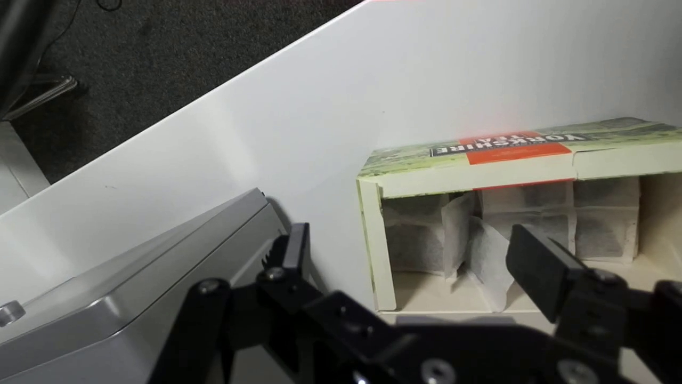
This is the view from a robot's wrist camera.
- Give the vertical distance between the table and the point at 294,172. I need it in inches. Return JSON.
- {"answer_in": 0.0}
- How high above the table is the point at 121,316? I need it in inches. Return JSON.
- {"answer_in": 9.5}
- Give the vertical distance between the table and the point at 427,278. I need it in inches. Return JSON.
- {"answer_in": 2.2}
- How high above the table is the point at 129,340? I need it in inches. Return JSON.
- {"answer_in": 9.6}
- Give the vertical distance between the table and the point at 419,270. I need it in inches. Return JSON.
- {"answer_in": 1.9}
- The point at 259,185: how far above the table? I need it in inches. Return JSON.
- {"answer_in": 0.0}
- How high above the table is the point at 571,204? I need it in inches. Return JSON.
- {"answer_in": 2.3}
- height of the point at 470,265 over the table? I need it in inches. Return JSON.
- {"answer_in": 1.6}
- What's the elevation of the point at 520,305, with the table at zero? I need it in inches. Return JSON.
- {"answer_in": 4.2}
